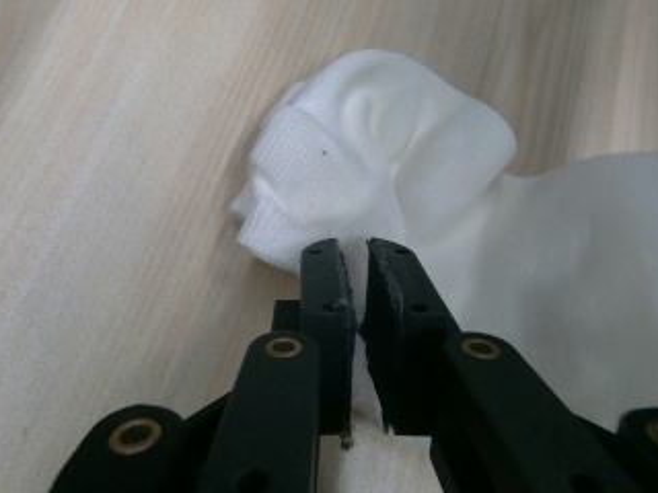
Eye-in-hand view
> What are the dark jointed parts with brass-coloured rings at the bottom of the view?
My gripper's fingers
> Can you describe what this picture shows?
A black two-fingered gripper is over a bunched-up piece of white ribbed fabric, which looks like a sock, lying on a pale wood-grain surface.
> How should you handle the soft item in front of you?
Pinch a fold of the fabric gently between the fingers and lift it slowly so it doesn't snag or slip.
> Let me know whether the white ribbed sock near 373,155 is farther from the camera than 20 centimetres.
no
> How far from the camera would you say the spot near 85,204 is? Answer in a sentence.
The estimated depth of the spot near 85,204 from the camera is 11.2 centimetres.
